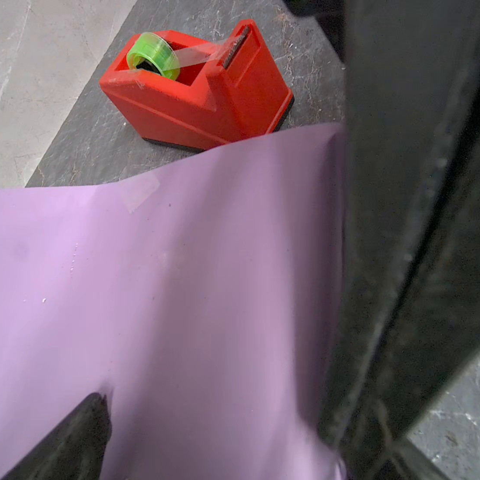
To bring the fingertips to the red tape dispenser, the gripper must move 1cm to the left, 8cm up and 16cm forward.
